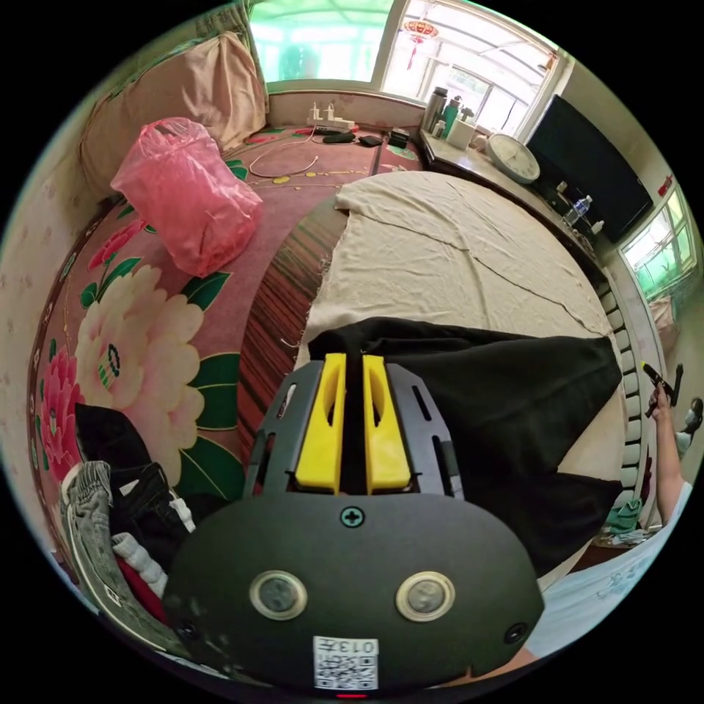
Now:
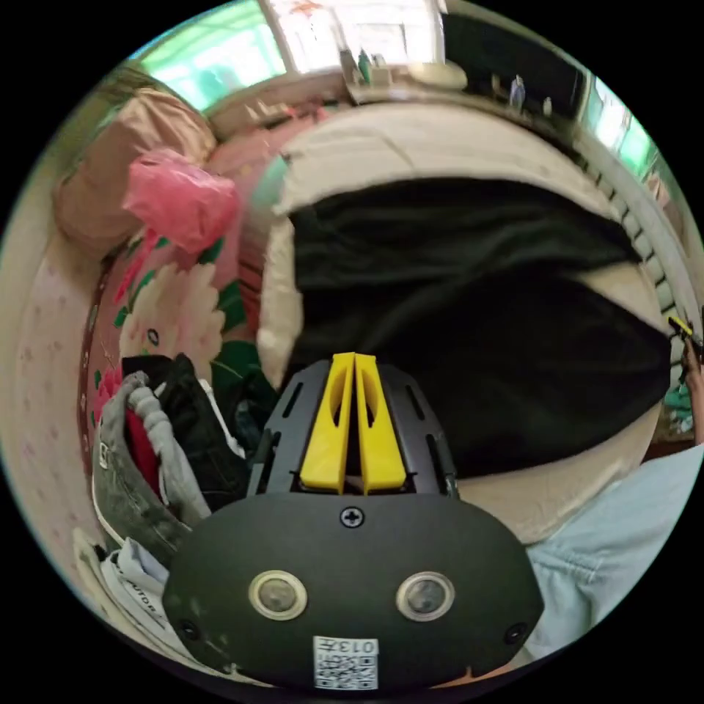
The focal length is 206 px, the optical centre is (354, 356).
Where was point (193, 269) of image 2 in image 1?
[175, 300]
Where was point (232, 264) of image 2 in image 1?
[224, 326]
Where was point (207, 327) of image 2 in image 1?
[179, 402]
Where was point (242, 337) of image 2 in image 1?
[223, 445]
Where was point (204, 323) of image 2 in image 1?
[176, 394]
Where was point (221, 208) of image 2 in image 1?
[233, 229]
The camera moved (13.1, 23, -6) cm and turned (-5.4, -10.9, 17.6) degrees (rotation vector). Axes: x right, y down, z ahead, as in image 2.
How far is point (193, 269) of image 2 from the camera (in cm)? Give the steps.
Same point in image 1: (175, 300)
Lens distortion: too large to triangulate
Estimated depth ≈ 52.2 cm
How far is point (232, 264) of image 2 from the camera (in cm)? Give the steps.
Same point in image 1: (224, 326)
Lens distortion: too large to triangulate
Estimated depth ≈ 48.0 cm
